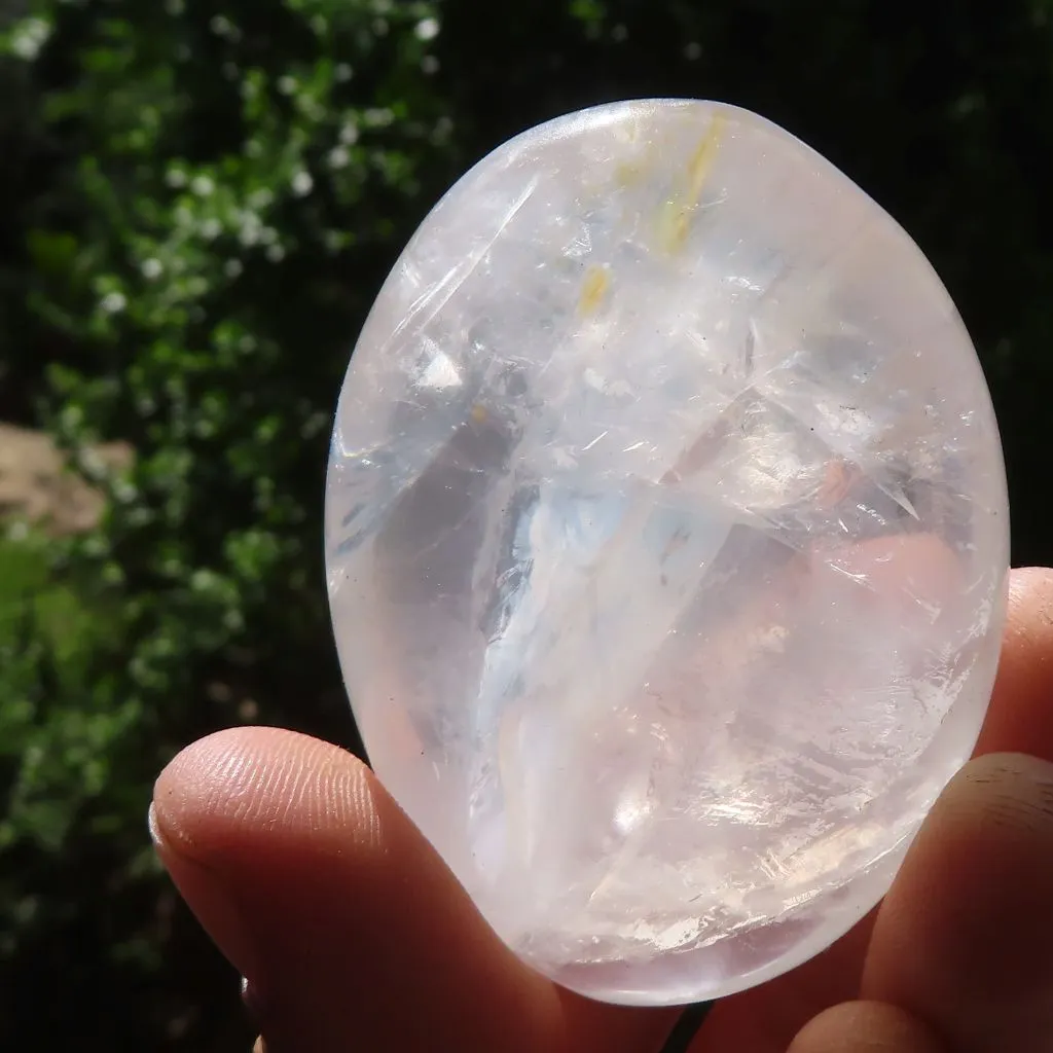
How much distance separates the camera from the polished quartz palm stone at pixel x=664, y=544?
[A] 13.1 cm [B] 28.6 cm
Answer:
A
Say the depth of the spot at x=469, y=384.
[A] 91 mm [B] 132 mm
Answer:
B
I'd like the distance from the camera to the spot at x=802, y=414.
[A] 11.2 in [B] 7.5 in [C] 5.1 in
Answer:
C
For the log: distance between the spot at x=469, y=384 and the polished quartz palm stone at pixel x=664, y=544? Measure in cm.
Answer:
1.9 cm
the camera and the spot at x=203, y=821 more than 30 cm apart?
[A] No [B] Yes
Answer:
A
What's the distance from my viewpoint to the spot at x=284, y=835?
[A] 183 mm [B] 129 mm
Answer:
B
